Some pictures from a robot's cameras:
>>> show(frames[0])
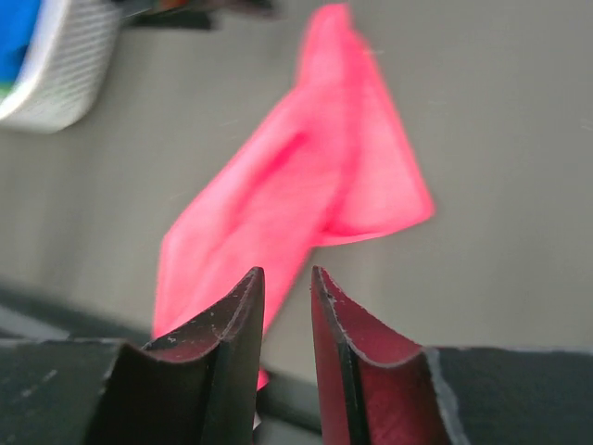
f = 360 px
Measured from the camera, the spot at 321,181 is 32.8 cm away.
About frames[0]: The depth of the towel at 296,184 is 33.5 cm.
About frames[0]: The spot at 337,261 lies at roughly 31.6 cm from the camera.
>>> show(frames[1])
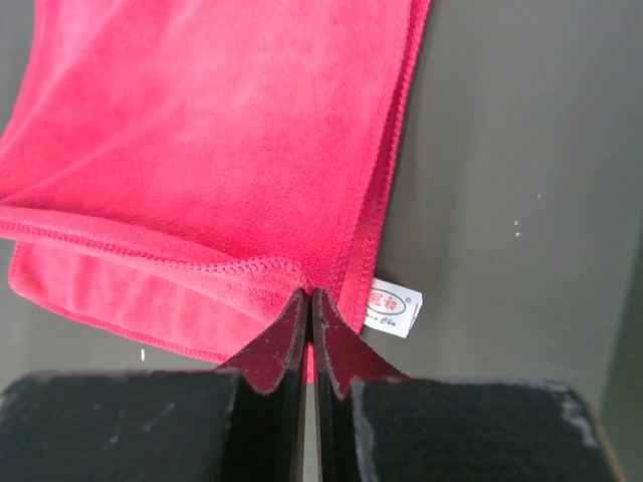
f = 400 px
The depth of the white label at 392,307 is 20.3 cm.
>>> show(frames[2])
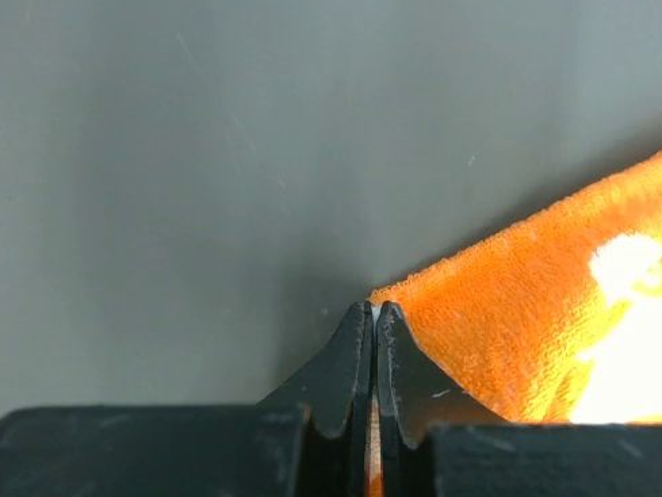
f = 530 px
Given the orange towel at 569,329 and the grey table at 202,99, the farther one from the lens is the orange towel.
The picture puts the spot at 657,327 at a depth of 17.1 cm.
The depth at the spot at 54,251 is 12.6 cm.
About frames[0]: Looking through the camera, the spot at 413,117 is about 31.0 cm away.
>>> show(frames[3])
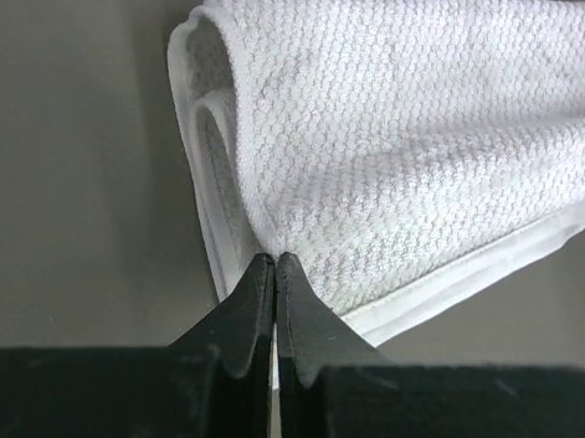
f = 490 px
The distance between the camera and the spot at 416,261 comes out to 18.0 cm.
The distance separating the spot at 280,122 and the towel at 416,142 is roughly 5.8 cm.
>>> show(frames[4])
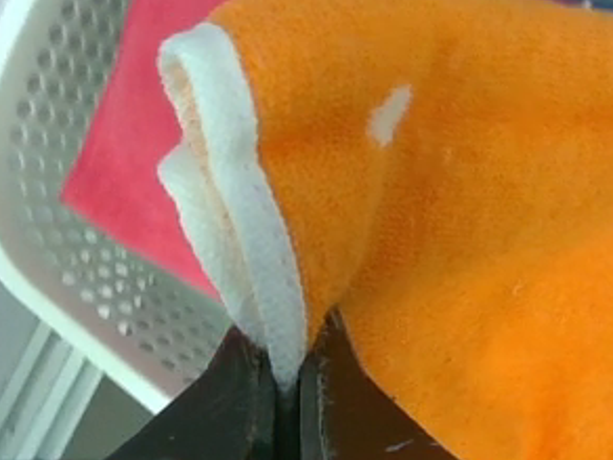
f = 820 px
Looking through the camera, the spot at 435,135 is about 15.1 cm away.
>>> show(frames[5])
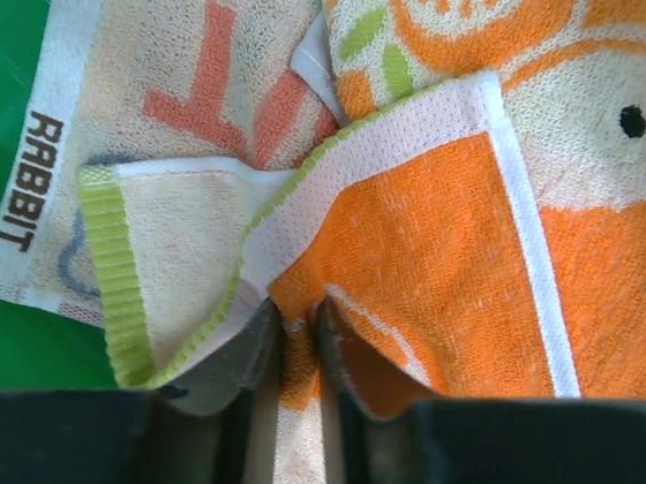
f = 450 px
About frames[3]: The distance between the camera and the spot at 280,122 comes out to 16.3 cm.
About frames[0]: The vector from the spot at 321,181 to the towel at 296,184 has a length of 2.4 cm.
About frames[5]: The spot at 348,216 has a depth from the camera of 13.7 cm.
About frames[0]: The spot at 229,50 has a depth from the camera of 38.6 cm.
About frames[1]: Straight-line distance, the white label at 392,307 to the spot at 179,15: 22.4 cm.
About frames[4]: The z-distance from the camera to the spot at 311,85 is 12.4 cm.
